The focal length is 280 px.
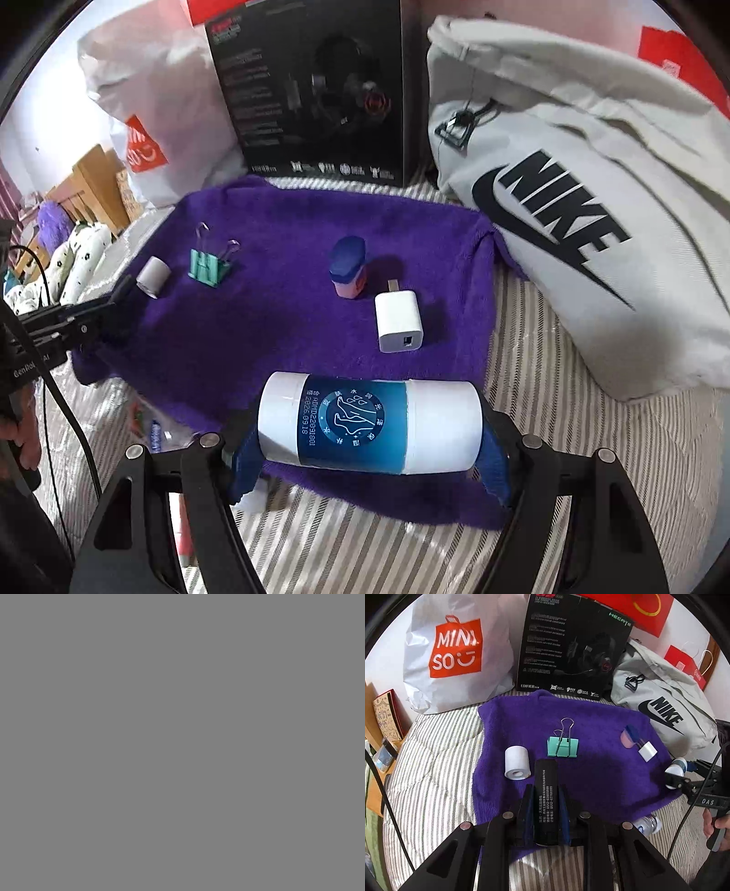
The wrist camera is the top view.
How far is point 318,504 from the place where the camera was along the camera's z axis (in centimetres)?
13.3

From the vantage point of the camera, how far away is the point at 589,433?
13.6 cm

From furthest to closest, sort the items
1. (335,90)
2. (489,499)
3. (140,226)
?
(140,226) > (335,90) > (489,499)

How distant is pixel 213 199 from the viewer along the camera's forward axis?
24.9 centimetres

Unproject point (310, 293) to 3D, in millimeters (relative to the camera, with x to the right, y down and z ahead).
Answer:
(-46, -13, 207)

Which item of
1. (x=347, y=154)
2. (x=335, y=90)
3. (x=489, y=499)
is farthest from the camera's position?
(x=347, y=154)

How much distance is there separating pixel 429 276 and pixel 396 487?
146 millimetres

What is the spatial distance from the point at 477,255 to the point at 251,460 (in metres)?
0.178

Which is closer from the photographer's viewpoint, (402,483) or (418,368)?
(402,483)

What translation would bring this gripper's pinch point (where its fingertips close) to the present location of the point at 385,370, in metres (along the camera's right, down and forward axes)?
(0.008, 0.000, 0.042)

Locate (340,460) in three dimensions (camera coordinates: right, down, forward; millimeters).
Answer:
(-9, 47, 79)

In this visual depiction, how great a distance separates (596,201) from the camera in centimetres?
11.2

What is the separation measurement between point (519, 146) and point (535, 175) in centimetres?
2.6

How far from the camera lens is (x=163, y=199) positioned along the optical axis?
0.303m

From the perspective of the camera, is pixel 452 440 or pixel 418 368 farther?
pixel 418 368

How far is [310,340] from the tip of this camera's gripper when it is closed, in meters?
0.073

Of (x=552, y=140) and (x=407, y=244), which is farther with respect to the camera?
(x=407, y=244)

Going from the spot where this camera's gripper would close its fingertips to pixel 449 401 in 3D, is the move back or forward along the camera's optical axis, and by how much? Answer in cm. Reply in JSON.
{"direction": "back", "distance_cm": 4.3}

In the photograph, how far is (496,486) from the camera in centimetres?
6.5

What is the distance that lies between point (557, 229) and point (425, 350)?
0.115m

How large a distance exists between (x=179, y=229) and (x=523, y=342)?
0.351m

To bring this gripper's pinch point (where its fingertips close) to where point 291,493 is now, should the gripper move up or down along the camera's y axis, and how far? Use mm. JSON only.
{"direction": "down", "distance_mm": 72}

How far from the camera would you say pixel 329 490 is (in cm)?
10.9

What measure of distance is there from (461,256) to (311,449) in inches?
6.44

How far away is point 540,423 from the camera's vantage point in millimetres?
147

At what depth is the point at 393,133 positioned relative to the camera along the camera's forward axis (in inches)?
9.04

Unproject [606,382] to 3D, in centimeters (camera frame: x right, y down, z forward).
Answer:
(16.7, 5.1, 14.3)
